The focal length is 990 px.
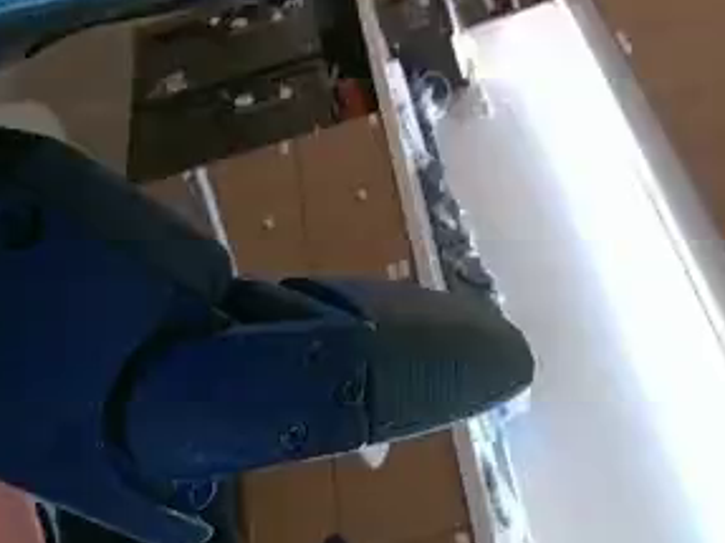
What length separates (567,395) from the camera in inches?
100.32

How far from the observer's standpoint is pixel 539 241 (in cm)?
289.4

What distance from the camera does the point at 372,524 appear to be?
2073 millimetres

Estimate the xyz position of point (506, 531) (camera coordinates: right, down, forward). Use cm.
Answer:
(30.8, 54.6, 214.9)

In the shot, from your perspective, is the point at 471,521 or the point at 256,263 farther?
the point at 256,263

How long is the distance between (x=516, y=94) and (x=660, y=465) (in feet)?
4.800

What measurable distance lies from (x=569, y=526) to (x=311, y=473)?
0.623 m

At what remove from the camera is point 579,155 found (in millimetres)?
3057

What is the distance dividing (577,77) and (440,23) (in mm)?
582

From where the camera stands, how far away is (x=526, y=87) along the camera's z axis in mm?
3336

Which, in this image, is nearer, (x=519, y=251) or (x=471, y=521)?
(x=471, y=521)

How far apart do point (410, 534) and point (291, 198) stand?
41.63 inches

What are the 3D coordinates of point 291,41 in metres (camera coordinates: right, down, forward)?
(-0.239, -0.783, 3.331)

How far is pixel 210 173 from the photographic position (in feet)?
9.547

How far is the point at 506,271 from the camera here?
2.863 meters

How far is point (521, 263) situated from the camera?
286.8 cm

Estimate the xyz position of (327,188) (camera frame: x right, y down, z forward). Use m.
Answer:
(-0.095, -0.234, 2.750)

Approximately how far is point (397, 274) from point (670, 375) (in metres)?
0.726

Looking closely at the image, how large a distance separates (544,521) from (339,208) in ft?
3.128

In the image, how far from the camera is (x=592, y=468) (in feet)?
7.860
